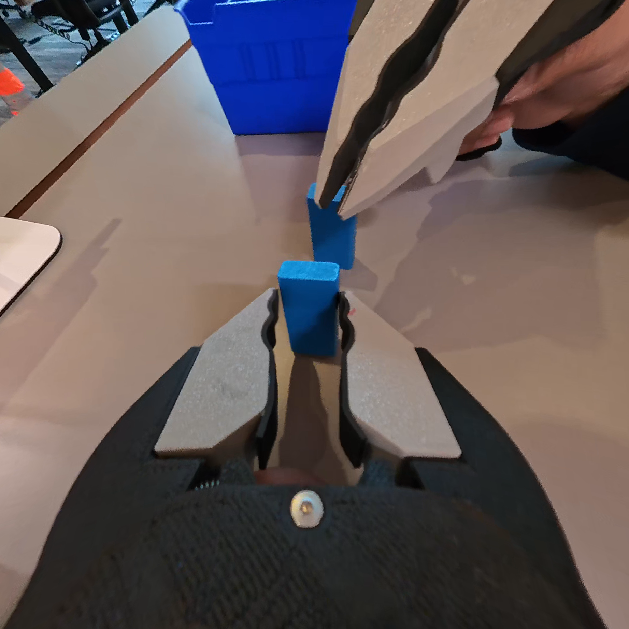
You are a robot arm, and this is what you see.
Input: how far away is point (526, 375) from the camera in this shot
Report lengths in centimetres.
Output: approximately 16.2 cm
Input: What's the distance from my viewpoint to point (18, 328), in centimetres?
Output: approximately 20.7 cm
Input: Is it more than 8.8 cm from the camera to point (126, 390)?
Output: yes
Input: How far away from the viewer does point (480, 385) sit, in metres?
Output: approximately 0.162 m
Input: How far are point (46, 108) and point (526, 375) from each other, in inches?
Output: approximately 25.4 in
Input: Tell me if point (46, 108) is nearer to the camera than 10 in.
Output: no
